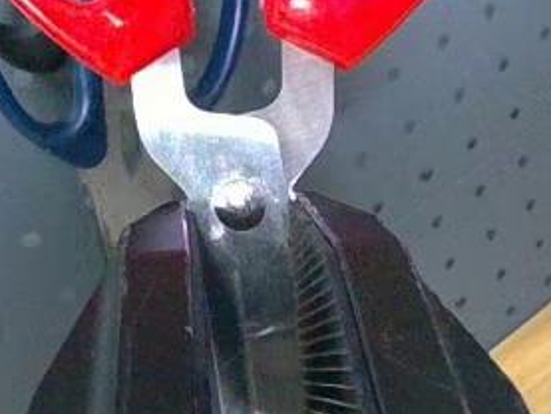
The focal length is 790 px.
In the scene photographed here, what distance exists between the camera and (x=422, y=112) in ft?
1.062

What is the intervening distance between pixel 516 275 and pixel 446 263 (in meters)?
0.048

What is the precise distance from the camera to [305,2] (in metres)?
0.101

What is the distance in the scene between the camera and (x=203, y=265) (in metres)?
0.096

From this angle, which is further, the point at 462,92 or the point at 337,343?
the point at 462,92

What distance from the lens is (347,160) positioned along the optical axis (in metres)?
0.313

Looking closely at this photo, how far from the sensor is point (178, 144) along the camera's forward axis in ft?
0.318

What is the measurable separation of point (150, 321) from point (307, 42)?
0.155 ft

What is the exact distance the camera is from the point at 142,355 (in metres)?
0.069

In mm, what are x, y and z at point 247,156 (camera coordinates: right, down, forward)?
(-4, -6, 98)

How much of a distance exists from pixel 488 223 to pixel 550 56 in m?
0.079

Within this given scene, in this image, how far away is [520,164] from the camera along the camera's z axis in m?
0.368

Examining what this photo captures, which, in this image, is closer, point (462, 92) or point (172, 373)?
point (172, 373)

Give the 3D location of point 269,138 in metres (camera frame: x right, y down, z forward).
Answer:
(-0.001, -0.009, 0.099)

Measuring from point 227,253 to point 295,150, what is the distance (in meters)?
0.017

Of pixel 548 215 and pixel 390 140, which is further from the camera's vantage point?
pixel 548 215

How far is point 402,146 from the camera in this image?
1.068 feet

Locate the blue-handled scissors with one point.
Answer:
(78,136)
